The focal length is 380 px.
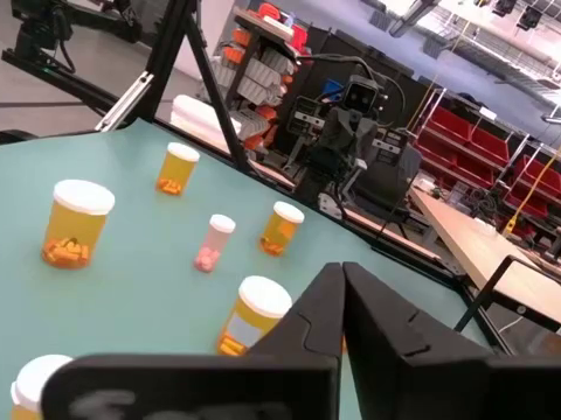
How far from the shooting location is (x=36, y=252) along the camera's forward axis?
33.2 centimetres

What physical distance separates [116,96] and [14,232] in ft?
1.700

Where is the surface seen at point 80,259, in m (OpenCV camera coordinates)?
(-0.172, 0.043, 0.333)

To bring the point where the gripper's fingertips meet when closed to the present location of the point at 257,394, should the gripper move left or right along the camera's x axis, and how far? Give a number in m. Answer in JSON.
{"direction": "left", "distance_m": 0.019}

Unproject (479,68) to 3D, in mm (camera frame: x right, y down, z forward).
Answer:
(2326, -1656, 4239)

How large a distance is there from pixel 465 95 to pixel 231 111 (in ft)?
9.690

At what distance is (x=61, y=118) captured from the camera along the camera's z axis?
2868 mm

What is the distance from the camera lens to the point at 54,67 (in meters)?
0.773

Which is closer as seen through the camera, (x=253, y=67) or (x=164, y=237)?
(x=164, y=237)

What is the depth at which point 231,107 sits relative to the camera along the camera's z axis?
9.445 feet

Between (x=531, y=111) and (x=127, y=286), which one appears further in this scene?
(x=531, y=111)

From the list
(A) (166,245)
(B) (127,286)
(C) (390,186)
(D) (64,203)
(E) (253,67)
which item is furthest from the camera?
(C) (390,186)

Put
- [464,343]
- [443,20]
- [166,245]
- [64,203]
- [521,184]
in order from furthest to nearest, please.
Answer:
[443,20]
[521,184]
[166,245]
[64,203]
[464,343]

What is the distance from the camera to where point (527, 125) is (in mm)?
4169

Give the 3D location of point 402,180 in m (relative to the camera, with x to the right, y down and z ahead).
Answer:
(1.018, -0.247, 3.075)

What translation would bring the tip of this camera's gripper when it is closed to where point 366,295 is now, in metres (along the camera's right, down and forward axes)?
(0.001, 0.000, -0.028)

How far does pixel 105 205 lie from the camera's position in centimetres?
32.2

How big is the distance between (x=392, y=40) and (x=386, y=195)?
2263 millimetres

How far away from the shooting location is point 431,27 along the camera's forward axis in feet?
13.960

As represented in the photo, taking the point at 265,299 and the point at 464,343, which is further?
the point at 265,299

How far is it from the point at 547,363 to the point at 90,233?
0.347 m

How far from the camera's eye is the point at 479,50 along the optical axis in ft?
13.621

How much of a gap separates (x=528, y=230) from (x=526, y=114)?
1593 mm

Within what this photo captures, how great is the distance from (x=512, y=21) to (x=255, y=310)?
4.919 m

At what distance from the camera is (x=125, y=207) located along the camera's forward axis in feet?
1.516

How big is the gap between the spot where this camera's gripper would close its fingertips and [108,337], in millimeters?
242

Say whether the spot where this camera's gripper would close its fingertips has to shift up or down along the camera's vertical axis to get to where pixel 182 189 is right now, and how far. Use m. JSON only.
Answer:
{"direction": "up", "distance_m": 0.049}
